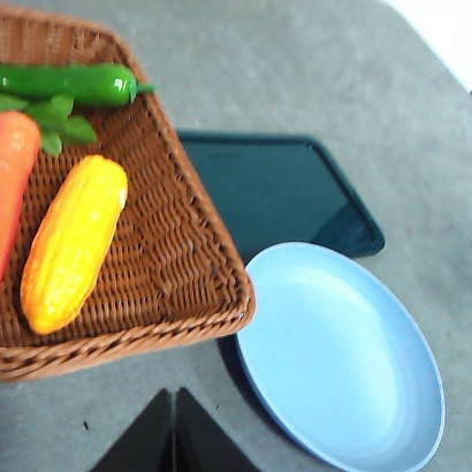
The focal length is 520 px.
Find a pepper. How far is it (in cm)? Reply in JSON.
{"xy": [56, 81], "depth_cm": 39.9}
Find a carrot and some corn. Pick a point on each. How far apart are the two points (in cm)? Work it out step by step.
Carrot: at (1, 199), depth ≈ 32.9 cm
Corn: at (71, 242), depth ≈ 31.9 cm
Difference in the image plane ≈ 5.3 cm
Depth difference = 32.9 - 31.9 = 1.0 cm
Straight-line distance = √(difference in the image plane² + depth difference²) = √(5.3² + 1.0²) = 5.4 cm
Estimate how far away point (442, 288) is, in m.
0.580
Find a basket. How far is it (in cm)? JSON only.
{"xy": [189, 294], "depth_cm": 37.0}
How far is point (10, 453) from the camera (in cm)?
29.4
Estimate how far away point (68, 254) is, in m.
0.314
